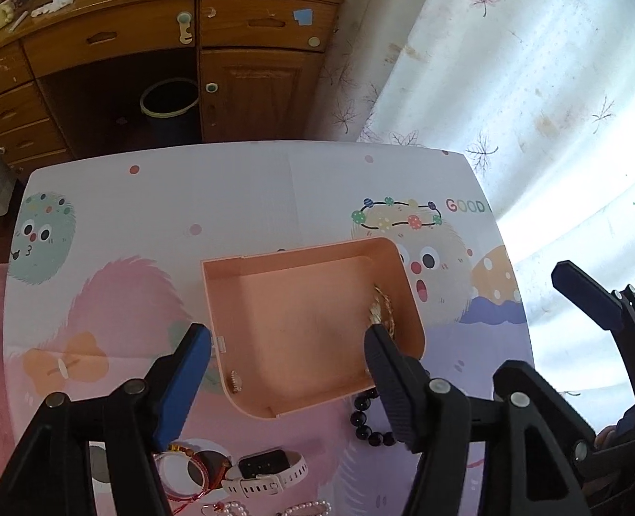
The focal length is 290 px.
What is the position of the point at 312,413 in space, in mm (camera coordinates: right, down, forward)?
(-2, 143, 244)

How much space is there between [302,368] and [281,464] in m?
0.093

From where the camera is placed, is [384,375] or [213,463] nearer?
[384,375]

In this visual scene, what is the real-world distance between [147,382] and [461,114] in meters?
0.551

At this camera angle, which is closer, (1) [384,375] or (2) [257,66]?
(1) [384,375]

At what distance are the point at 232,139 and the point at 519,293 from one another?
3.003ft

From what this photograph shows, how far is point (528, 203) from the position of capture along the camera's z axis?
33.3 centimetres

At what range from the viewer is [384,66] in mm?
446

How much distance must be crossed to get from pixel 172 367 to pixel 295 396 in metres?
0.189

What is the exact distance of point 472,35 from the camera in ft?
1.003

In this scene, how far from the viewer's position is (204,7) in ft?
1.461

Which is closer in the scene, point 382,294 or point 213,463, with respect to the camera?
point 213,463

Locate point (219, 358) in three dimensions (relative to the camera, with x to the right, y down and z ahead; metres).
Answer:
(-0.070, 0.074, 0.196)

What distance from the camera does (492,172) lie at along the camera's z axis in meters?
0.389

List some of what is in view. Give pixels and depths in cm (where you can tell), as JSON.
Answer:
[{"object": "red bracelet", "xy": [187, 473]}, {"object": "white watch", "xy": [268, 473]}, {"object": "pink tray", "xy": [297, 311], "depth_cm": 27.3}, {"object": "white curtain", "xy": [536, 67]}, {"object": "small round brooch", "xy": [235, 381], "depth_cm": 22.9}]

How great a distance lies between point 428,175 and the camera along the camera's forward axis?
391mm

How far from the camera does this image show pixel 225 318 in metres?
0.252

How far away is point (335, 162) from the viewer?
0.353 meters
